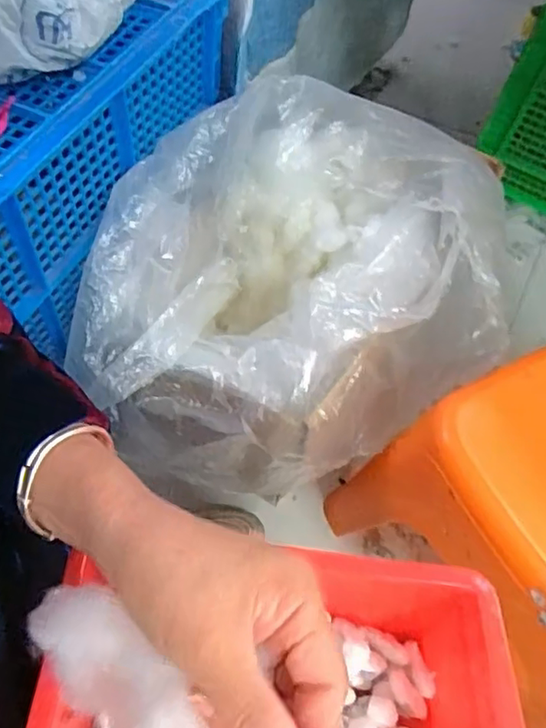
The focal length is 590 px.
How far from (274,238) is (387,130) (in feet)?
0.62

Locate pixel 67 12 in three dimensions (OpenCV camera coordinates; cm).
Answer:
(-17.5, -29.7, 46.3)

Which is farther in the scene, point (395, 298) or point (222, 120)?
point (395, 298)

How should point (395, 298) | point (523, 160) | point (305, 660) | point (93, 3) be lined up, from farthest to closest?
point (523, 160) → point (395, 298) → point (93, 3) → point (305, 660)

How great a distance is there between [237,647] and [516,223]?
1.17 metres

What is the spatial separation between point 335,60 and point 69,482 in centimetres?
114.3

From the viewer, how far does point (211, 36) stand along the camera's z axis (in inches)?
26.24

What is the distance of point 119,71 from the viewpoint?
54.5 cm

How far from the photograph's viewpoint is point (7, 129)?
0.49 metres

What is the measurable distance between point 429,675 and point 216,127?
539 millimetres

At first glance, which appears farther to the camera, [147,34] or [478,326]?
[478,326]

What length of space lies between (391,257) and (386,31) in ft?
2.53

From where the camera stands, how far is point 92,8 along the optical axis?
0.48 m

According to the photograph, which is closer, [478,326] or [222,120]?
[222,120]

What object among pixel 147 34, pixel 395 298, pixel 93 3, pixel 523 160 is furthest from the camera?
pixel 523 160

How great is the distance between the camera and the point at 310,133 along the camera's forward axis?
0.73 meters

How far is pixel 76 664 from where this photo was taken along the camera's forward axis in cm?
26.9

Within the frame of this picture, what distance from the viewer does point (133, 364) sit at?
599mm

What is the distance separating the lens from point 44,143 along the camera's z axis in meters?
0.50

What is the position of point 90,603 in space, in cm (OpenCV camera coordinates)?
(-9.0, 11.6, 27.7)

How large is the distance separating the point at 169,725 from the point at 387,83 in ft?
4.94

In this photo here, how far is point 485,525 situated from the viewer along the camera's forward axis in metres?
0.60

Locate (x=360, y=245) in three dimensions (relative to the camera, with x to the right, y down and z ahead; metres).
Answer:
(0.100, -0.149, 0.751)
